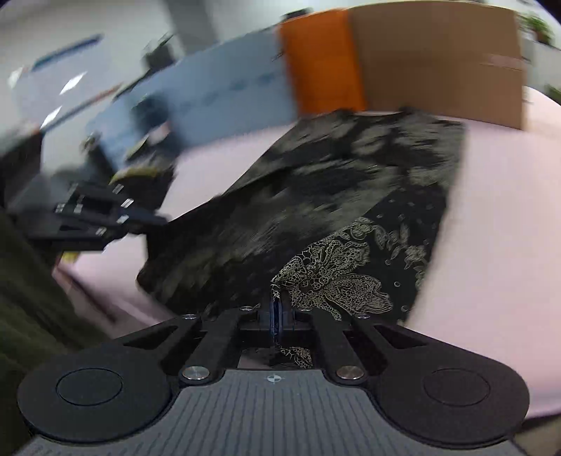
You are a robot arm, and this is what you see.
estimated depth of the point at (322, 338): 7.3 cm
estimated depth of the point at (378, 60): 45.2 cm
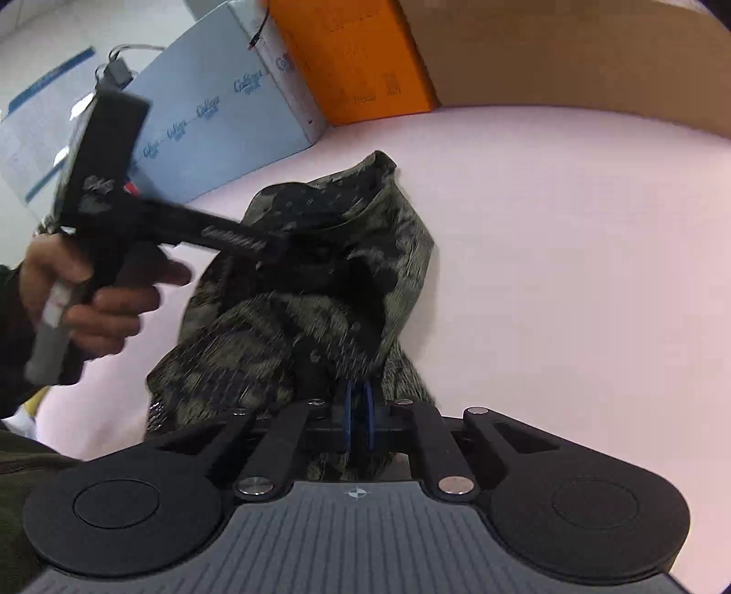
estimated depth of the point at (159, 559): 3.3 cm
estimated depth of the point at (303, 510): 4.9 cm
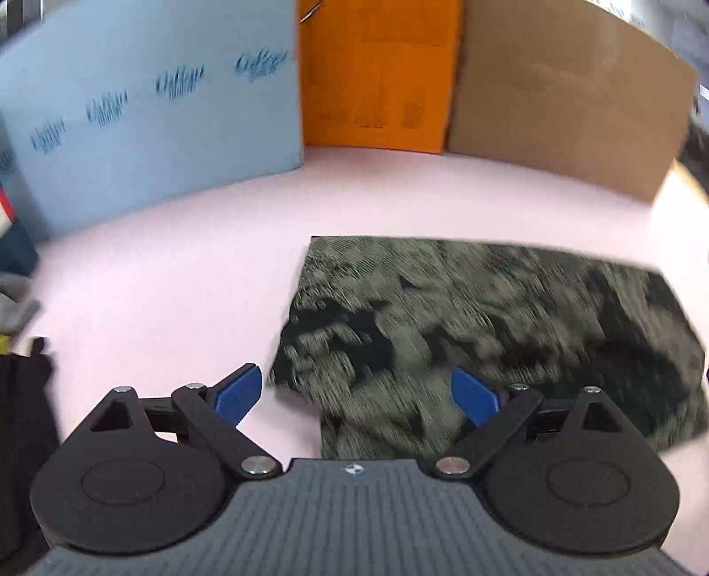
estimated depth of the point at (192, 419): 7.6 cm
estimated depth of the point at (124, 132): 23.4 cm
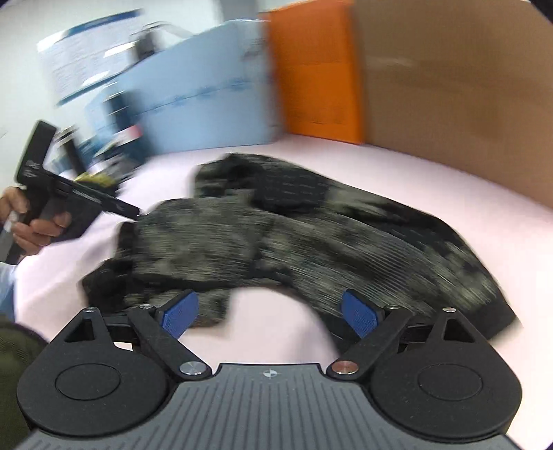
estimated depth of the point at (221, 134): 54.4 cm
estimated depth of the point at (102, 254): 31.1 cm
